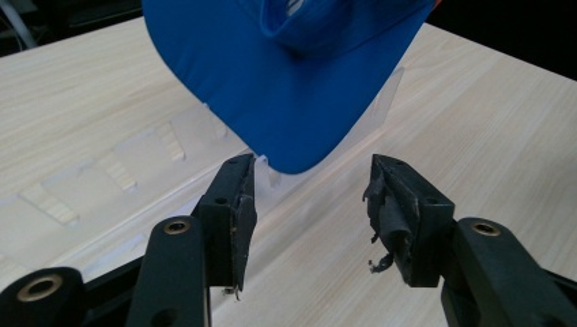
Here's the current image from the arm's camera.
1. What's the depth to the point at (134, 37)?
Approximately 410 mm
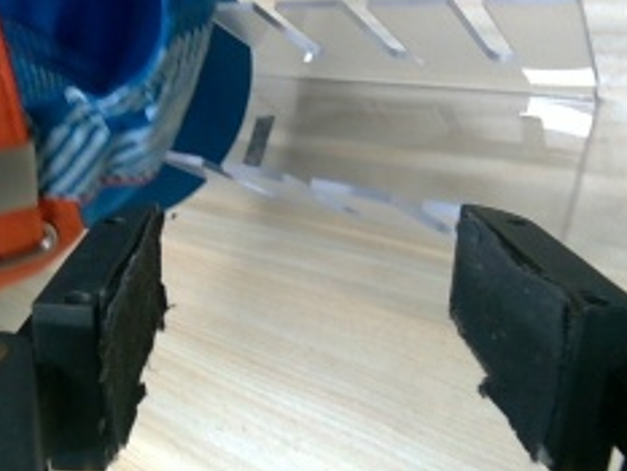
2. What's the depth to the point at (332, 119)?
Approximately 268 mm
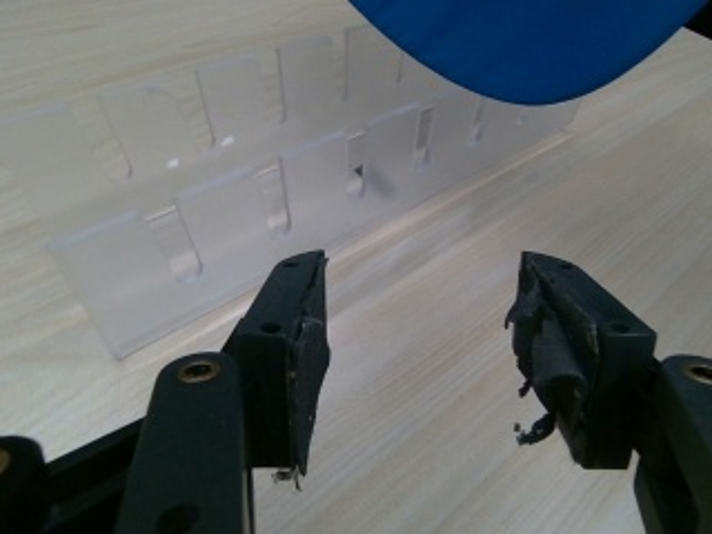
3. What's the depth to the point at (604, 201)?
Approximately 272 mm
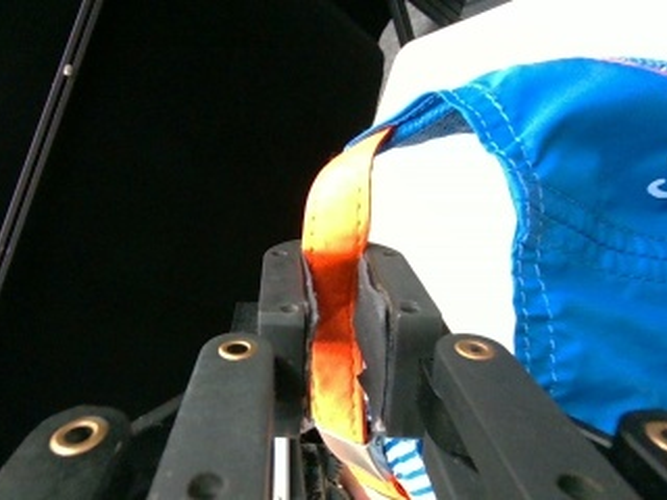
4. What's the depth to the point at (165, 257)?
Approximately 1144 mm
